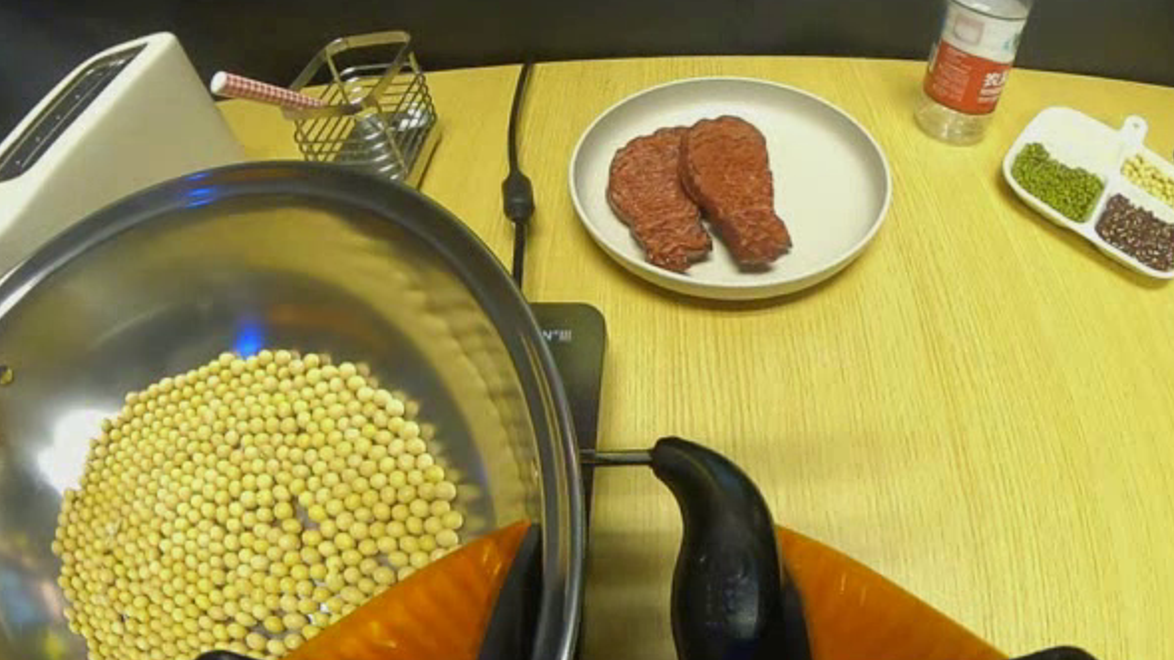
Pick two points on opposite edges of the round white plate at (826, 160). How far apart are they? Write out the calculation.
Real size ≈ 20.7 cm
Edges: (572, 188), (890, 188)
Apparent size = 890 − 572 = 318 px
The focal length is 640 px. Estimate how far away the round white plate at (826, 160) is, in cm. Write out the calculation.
Distance = focal length × real size / apparent size = 640 × 20.7 / 318 = 41.7 cm
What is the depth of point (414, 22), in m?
0.51
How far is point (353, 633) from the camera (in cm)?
8.0
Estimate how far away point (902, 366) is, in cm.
32.5
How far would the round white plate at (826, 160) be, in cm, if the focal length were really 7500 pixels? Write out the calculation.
Distance = focal length × real size / apparent size = 7500 × 20.7 / 318 = 488.2 cm
